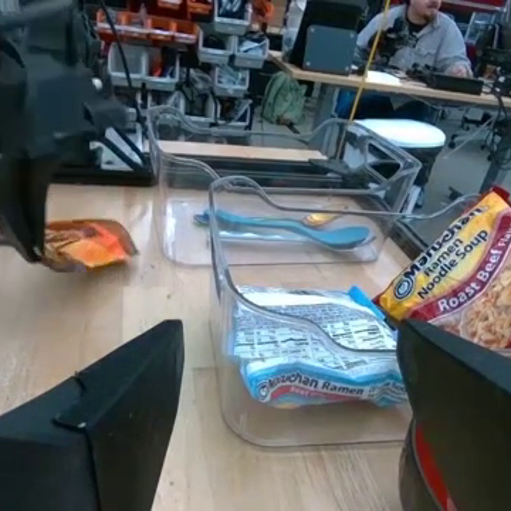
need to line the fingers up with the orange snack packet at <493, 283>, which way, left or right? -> Should be right.
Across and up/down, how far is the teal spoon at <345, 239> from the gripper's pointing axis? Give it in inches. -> The in-plane displacement from the gripper axis to the teal spoon at <345, 239> amounts to 3.7 in to the right and 3.8 in down.
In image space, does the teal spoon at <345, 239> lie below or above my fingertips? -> In the picture, the teal spoon at <345, 239> is above the fingertips.
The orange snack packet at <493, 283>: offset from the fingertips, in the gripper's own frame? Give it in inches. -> Move 6.5 in to the right, 3.0 in down and 7.9 in forward.
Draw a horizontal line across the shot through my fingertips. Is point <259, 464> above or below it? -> In the shot, point <259, 464> is below the fingertips.
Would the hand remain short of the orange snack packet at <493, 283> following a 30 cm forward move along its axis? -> no
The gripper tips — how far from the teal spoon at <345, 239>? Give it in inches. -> About 15.2 in from the teal spoon at <345, 239>.
